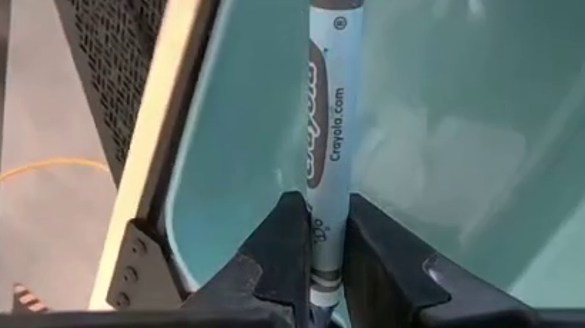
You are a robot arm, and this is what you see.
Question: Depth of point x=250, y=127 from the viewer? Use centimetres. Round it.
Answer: 16

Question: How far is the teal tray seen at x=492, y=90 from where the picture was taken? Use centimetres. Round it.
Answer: 15

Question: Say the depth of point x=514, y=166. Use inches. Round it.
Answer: 6

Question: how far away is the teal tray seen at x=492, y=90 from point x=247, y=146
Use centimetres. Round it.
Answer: 8

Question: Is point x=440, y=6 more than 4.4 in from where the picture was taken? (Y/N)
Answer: Y

